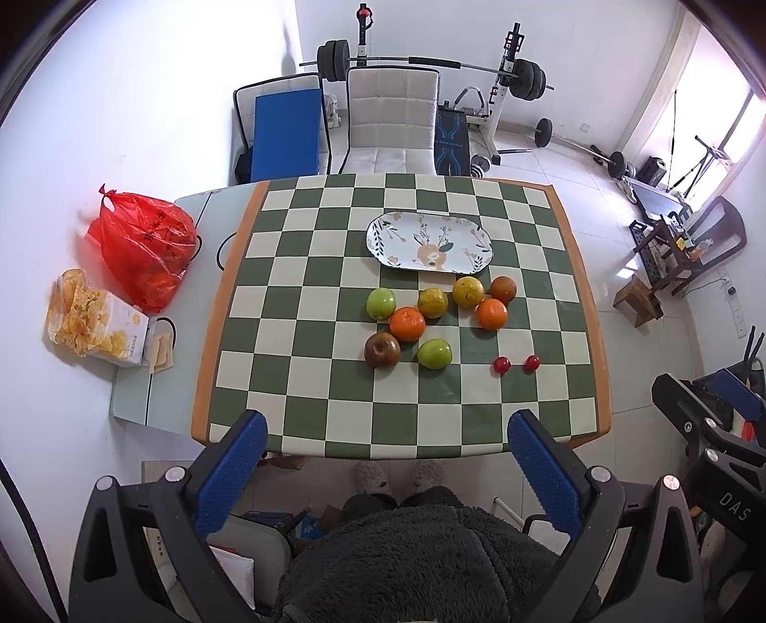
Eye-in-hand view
Input: Which one would be bigger if you held them side by side, the brown apple seen at x=381, y=347 or the checkered cloth seen at x=299, y=325?
Output: the checkered cloth
Input: Left or right: which way does the red plastic bag seen at x=147, y=238 travel to reach the brown apple seen at x=381, y=347 in this shot?
Output: right
Input: The spot occupied by the checkered cloth seen at x=299, y=325 is where the oval deer-print plate seen at x=413, y=241 needs to end up; what move in the camera's left/right, up/down and forward/back directions gets it there? No need to be exact.
Output: 227 mm to the left; 183 mm down; 67 mm back
Input: Answer up or down. In the frame, which way is the oval deer-print plate seen at x=413, y=241 from the brown apple seen at x=381, y=347?
Output: up
Input: Going from the green apple seen at x=381, y=301 to the oval deer-print plate seen at x=413, y=241, what are the camera-frame left/right, up/down and forward/back distances? No need to be exact.
Output: 67 mm to the right; 141 mm up; 101 mm forward
